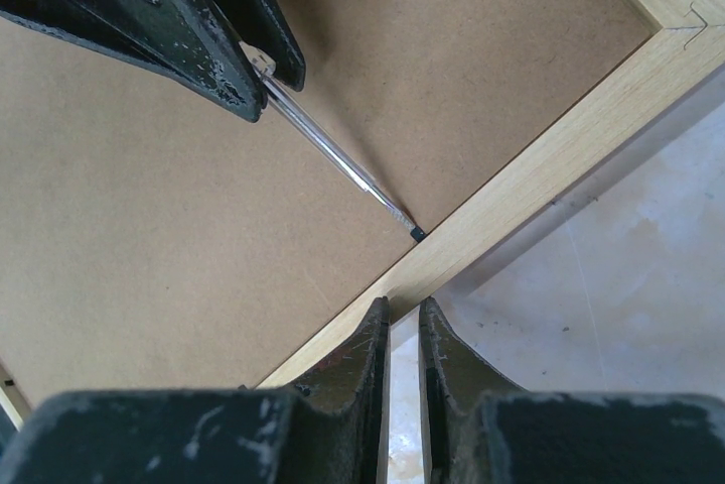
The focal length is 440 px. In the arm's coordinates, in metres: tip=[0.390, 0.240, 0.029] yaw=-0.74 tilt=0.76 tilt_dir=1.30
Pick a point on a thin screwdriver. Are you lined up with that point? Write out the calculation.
Thin screwdriver: pixel (281, 100)
Where the gripper would land if it went straight down: (413, 300)
Offset right in the image ≈ -0.035 m
Offset up in the image ≈ 0.065 m
Image right, in the arm's axes = (cos(yaw), sin(yaw)) = (cos(-0.74), sin(-0.74)) = (0.738, -0.674)
Image up, in the arm's axes = (-sin(yaw), cos(yaw)) = (0.674, 0.738)
Move = offset right × image right + offset up × image up = -0.035 × (0.738, -0.674) + 0.065 × (0.674, 0.738) = (0.018, 0.072) m
Target = tip + move = (0.390, 0.240) + (0.018, 0.072) = (0.408, 0.312) m
Length of the move = √(0.018² + 0.072²) = 0.074 m
Lined up (within 0.02 m)? 0.074 ≥ 0.02, so no
